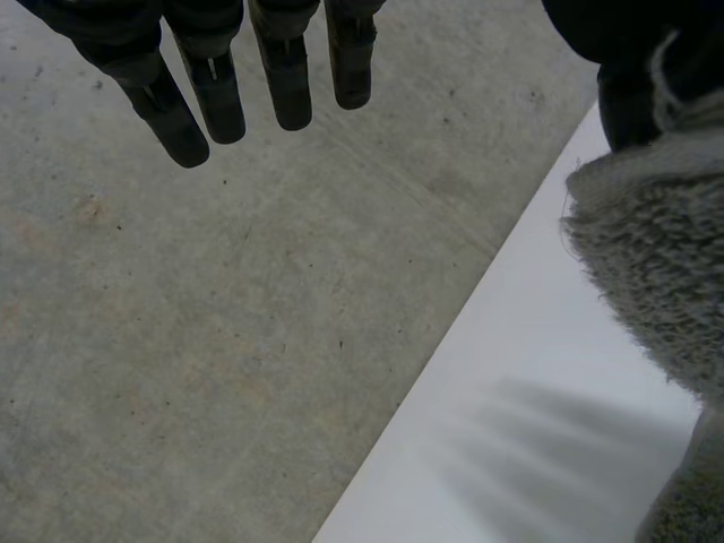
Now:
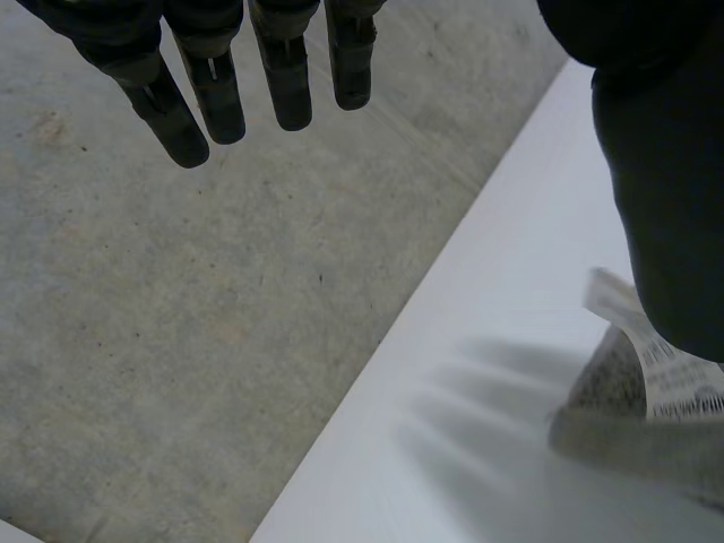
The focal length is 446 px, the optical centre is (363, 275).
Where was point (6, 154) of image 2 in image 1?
[49, 236]
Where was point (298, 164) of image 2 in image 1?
[318, 234]
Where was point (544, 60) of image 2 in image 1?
[560, 120]
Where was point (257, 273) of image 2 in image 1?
[280, 340]
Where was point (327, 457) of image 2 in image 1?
[347, 526]
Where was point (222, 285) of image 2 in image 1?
[247, 353]
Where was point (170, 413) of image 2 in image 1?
[197, 478]
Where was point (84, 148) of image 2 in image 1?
[119, 227]
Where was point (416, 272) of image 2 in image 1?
[434, 335]
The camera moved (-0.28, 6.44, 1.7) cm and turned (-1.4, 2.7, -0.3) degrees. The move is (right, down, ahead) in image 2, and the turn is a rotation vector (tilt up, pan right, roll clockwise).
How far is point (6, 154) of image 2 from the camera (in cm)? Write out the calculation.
Same point in image 1: (49, 236)
Lens distortion: small
Without the rotation = (49, 236) rotated by (1.4, -2.7, 0.3) degrees = (16, 222)
Parallax in y = 222 - 154 = 68 px
Pixels from centre = 222 - 275 = -53 px
Depth = (focal length * move down - pixels from centre * move ahead) / parallax = (446 * 6.44 - (-53) * 1.7) / 68 = (2872.24 - (-90.1)) / 68 = 2962.34 / 68 = 43.6 cm
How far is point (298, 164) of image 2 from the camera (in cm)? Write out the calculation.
Same point in image 1: (318, 234)
Lens distortion: small
Without the rotation = (318, 234) rotated by (1.4, -2.7, 0.3) degrees = (297, 222)
Parallax in y = 222 - 164 = 58 px
Pixels from centre = 222 - 275 = -53 px
Depth = (focal length * move down - pixels from centre * move ahead) / parallax = (446 * 6.44 - (-53) * 1.7) / 58 = (2872.24 - (-90.1)) / 58 = 2962.34 / 58 = 51.1 cm
